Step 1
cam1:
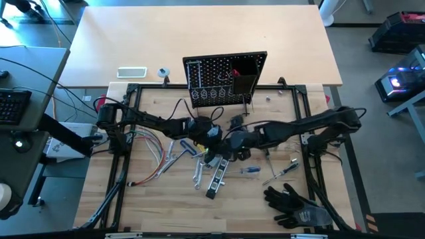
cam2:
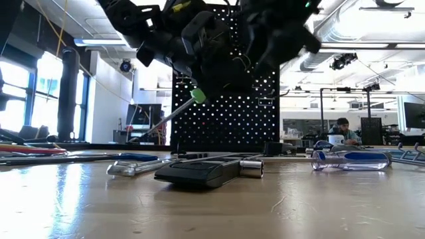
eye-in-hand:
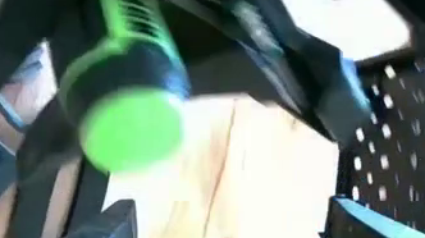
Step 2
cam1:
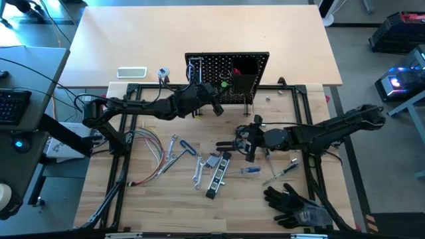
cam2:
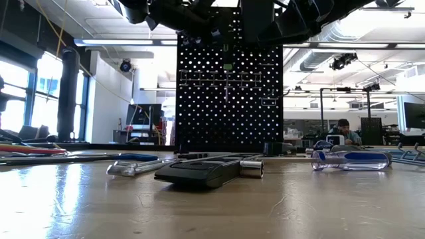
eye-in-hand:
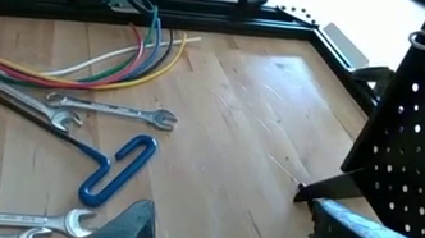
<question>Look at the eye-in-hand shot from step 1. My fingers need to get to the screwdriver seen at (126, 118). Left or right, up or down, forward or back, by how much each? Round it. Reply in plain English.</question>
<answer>Should be 0.02 m left, 0.03 m up and 0.02 m back.</answer>
